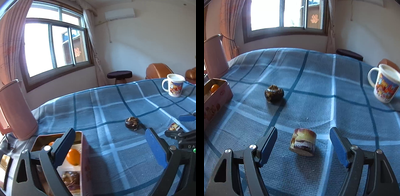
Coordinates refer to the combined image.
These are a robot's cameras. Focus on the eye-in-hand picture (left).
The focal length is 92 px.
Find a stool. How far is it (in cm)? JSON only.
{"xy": [120, 75], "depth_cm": 197.9}
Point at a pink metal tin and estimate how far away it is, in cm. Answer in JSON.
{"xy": [85, 158], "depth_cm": 15.1}
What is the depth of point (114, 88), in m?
0.430
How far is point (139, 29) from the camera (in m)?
1.715
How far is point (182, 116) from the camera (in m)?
0.195
